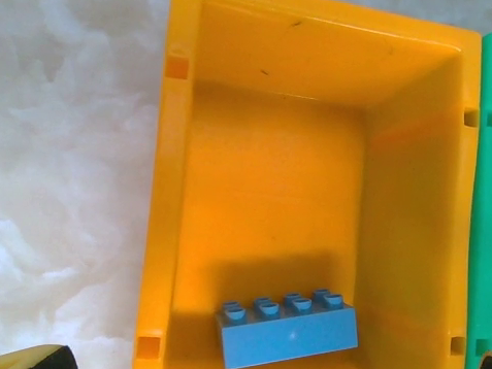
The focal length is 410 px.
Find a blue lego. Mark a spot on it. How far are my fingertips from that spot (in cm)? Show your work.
Where the fingertips would meet: pixel (275, 368), depth ≈ 9.4 cm
Blue lego: pixel (268, 333), depth ≈ 18.2 cm
Ahead = object depth - fingertip depth = 18.2 - 9.4 = 8.8 cm
Right of the fingertips ≈ -0.2 cm
Down from the fingertips ≈ 1.6 cm
Total distance = sqrt(ahead^2 + right^2 + down^2) = sqrt(8.8^2 + (-0.2)^2 + 1.6^2) = 8.9 cm
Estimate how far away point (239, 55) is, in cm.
17.3
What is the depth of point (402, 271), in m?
0.185
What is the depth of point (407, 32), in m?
0.151
